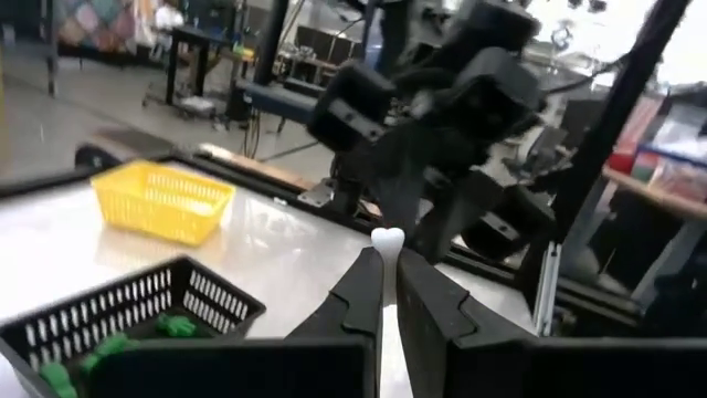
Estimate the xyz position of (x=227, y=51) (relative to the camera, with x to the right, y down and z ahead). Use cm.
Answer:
(-156.5, -182.0, 429.2)

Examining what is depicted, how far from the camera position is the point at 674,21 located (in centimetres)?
47.2

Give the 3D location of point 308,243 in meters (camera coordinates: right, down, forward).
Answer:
(-0.077, 0.067, 0.577)

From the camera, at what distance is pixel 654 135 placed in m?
2.249

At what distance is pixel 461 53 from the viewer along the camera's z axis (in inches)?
10.97

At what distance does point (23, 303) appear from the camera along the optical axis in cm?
32.2

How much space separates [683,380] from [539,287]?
0.614 m

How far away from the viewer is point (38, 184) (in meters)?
0.488

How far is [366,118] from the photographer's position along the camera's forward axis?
24.2cm

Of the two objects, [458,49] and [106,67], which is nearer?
[458,49]

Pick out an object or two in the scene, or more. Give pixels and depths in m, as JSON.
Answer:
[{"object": "black basket", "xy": [134, 315], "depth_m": 0.323}, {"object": "small white trinket", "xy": [387, 240], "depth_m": 0.103}]

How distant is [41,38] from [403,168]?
187.33 inches

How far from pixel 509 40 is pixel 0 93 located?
4.446 metres

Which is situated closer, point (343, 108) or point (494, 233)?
point (343, 108)

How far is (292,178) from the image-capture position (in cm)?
80.9

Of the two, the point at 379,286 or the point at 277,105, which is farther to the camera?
the point at 277,105

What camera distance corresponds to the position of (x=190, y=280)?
0.359 m

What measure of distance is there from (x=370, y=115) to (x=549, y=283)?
1.593 ft
